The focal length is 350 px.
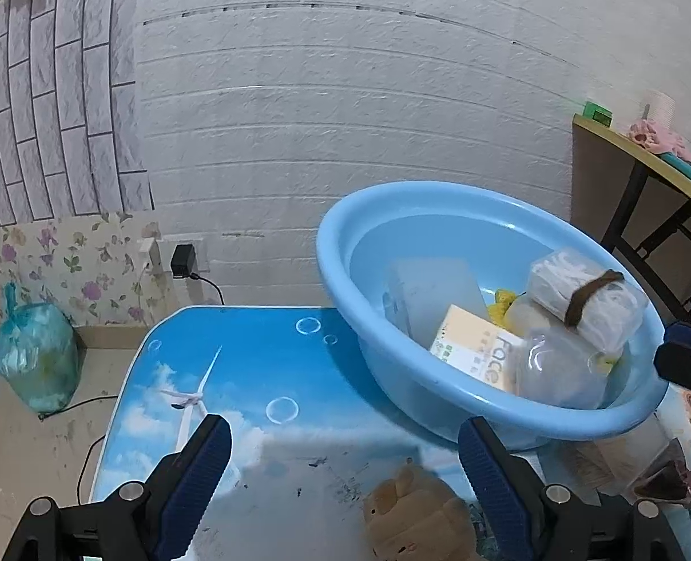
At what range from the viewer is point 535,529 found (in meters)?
0.054

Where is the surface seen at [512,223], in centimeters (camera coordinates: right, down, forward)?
(15.7, -5.7, 30.5)

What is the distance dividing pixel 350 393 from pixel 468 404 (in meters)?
0.122

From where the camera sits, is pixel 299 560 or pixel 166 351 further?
pixel 166 351

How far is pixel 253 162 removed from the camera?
639 millimetres

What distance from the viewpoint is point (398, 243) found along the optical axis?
0.957 ft

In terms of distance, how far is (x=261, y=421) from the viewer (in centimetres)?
20.7

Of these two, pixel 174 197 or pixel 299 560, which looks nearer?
pixel 299 560

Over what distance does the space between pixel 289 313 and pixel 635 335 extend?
0.914 feet

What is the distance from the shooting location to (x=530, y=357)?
6.24 inches

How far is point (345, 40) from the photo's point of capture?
0.512 m

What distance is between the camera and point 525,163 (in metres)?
0.676

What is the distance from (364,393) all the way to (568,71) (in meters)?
0.765

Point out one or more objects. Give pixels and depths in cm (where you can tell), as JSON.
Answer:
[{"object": "light blue basin", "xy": [456, 401], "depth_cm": 12.3}, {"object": "tan plush toy", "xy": [427, 549], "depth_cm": 11.2}, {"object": "tied bag", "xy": [35, 355]}, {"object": "side table", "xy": [684, 183]}, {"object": "brown band", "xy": [587, 292]}, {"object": "low table", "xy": [250, 378], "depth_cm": 23.4}]

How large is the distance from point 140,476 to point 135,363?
0.097 meters

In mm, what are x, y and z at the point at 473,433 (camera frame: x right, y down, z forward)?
(40, 47, 97)

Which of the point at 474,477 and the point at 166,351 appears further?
the point at 166,351

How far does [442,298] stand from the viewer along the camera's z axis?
0.223 m
